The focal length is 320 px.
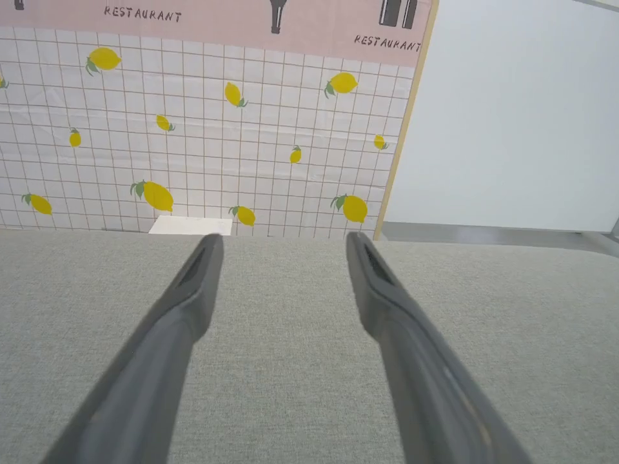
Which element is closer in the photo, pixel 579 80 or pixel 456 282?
pixel 456 282

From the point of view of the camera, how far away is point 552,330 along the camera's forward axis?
0.350m

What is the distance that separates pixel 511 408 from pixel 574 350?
0.124 metres

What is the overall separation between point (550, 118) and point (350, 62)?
0.824 metres

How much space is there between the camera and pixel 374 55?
31.56 inches

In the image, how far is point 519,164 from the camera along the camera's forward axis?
1.232m

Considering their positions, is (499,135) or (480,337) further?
(499,135)

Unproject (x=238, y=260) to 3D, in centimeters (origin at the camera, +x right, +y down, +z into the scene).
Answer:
(-8.8, 3.5, 38.6)

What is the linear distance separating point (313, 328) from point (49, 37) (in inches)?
34.96

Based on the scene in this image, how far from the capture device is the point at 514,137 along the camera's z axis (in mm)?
1173

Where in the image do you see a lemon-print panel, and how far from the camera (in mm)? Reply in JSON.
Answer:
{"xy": [152, 129], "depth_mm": 788}

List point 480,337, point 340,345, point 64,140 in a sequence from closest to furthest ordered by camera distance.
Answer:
1. point 340,345
2. point 480,337
3. point 64,140

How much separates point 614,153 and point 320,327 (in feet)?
5.124

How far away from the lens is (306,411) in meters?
0.231

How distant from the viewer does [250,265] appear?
38.1 centimetres

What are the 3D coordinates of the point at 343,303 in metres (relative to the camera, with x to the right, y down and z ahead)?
(0.035, 0.074, 0.337)

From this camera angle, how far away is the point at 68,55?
0.670 m

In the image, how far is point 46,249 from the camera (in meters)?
0.358
